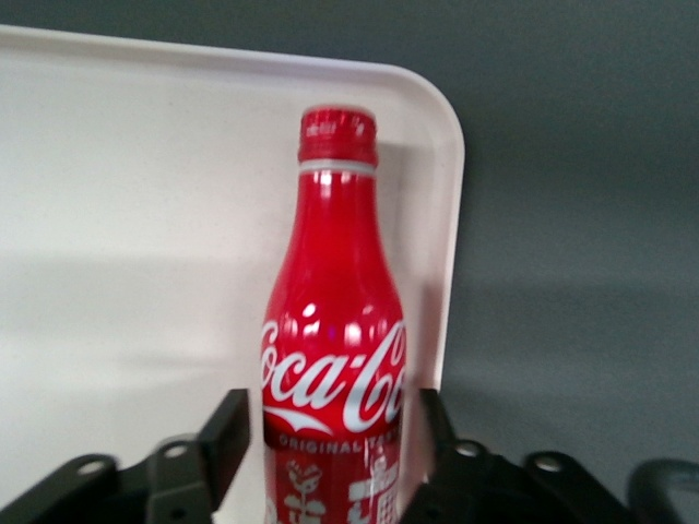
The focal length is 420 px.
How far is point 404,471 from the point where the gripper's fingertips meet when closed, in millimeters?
64

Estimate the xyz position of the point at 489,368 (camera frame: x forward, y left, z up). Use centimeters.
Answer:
(19.0, -6.1, -4.8)

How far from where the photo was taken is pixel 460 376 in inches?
7.47

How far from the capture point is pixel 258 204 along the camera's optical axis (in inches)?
7.20

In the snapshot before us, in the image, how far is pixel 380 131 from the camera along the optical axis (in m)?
0.184

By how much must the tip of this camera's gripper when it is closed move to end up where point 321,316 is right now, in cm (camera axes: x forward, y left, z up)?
(-2.4, 0.0, 3.7)

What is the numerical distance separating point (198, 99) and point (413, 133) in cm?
9.4

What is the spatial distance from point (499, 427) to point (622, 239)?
0.102 m

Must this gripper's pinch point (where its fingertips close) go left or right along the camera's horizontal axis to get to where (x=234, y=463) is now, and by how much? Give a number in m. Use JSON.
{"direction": "left", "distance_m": 0.029}

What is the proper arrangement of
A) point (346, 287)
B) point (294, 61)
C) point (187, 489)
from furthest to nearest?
point (294, 61) → point (346, 287) → point (187, 489)

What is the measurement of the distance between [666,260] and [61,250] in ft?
0.887

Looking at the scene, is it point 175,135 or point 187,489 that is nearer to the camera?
point 187,489

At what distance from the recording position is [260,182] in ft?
0.599

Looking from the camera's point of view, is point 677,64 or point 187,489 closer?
point 187,489

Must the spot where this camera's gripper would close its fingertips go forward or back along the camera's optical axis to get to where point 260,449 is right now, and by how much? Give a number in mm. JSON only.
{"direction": "forward", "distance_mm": 32}

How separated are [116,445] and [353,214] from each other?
149 mm

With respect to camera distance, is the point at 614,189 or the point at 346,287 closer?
the point at 346,287

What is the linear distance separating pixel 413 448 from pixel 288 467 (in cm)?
7.4

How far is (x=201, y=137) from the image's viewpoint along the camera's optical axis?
0.593ft

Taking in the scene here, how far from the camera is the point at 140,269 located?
0.182 metres

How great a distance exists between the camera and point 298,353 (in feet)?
0.429

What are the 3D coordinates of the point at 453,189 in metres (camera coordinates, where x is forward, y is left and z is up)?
(0.180, -0.042, 0.031)

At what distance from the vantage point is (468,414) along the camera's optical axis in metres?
0.190

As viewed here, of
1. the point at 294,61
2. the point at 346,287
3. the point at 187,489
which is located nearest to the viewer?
the point at 187,489

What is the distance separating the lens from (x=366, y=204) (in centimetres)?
14.3

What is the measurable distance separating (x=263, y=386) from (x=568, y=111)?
0.174 meters

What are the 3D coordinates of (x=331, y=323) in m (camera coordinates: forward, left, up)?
(0.130, 0.007, -0.019)
